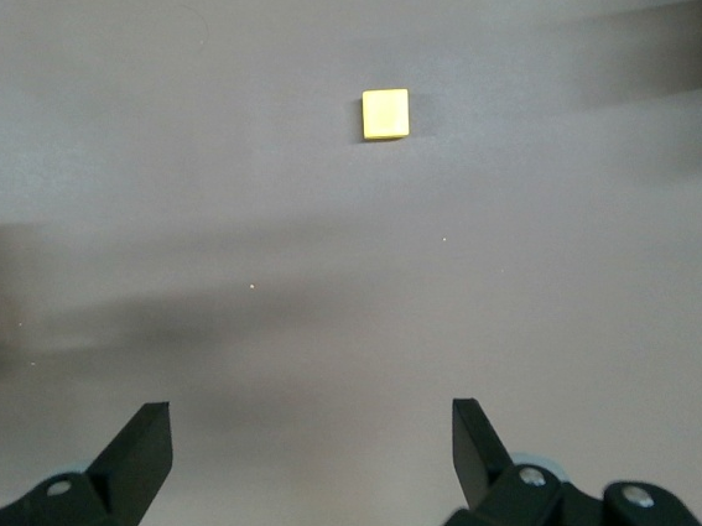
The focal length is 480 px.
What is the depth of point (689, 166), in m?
0.55
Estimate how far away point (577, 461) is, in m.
0.61
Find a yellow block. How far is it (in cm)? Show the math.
Pixel: (385, 108)
Endpoints: (385, 91), (386, 138)
Apparent span = sqrt((386 - 385)**2 + (138 - 91)**2) = 47 px
Actual span ~ 5.0 cm
Distance from the camera = focal length * actual span / apparent span = 480 * 5.0 / 47 = 51.1 cm
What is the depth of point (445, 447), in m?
0.61
